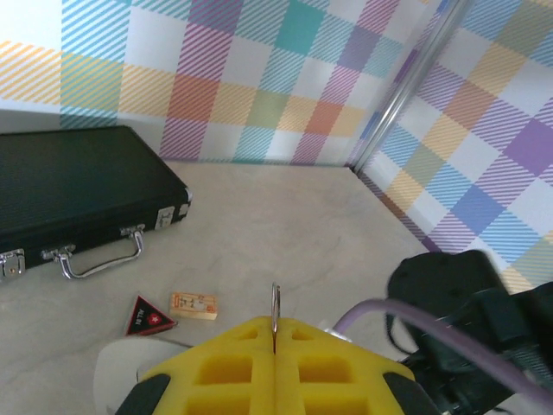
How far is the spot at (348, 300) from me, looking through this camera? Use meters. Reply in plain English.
The estimated depth of the spot at (348, 300) from the camera is 0.57 m.
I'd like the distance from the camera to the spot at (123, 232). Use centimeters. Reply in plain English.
From the lens, the spot at (123, 232) is about 46 cm away.
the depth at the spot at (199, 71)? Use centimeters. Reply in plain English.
In this image, the depth of the spot at (199, 71) is roughly 62 cm.
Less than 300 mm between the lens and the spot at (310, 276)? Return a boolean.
false
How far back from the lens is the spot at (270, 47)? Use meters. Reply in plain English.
The z-distance from the camera to the spot at (270, 47) is 0.65 m.
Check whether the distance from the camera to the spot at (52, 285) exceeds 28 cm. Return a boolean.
true
